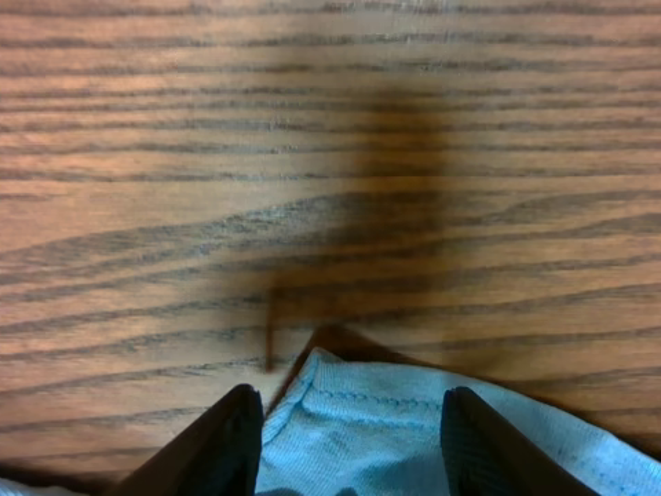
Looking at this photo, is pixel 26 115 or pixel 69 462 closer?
pixel 26 115

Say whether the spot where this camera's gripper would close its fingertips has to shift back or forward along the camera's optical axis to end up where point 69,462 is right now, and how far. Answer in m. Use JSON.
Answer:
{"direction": "forward", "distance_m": 0.022}

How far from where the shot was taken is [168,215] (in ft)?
0.324

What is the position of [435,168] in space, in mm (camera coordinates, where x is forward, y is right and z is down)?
(93, 22, -17)

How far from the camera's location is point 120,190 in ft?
0.322

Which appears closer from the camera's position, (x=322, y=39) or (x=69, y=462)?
(x=322, y=39)

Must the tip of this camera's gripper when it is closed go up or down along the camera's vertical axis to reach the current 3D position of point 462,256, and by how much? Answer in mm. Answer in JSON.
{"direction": "up", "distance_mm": 32}

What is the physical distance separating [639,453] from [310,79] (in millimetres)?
115

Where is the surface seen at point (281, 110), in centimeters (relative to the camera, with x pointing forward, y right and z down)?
(9.2, -1.0, -2.8)

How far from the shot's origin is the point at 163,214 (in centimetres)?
9.9

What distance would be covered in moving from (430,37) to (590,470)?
10.6 cm

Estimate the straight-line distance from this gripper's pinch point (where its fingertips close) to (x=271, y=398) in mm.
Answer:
24

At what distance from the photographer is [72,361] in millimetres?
109

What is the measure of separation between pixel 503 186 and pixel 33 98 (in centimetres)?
10.0

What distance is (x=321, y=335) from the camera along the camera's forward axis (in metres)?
0.105

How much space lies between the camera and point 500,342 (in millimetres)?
103

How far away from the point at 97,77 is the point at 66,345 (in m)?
0.062

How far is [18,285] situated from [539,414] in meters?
0.125

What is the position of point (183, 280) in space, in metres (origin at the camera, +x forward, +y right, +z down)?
(0.103, -0.033, 0.007)

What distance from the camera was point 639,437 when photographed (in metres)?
0.108

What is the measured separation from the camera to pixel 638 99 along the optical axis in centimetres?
8.8

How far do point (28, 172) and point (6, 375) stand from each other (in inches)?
2.00

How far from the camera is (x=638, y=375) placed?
0.104m

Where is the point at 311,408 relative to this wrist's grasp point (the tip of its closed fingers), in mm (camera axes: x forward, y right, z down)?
(10, -8, 3)

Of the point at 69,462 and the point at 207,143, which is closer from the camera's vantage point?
the point at 207,143
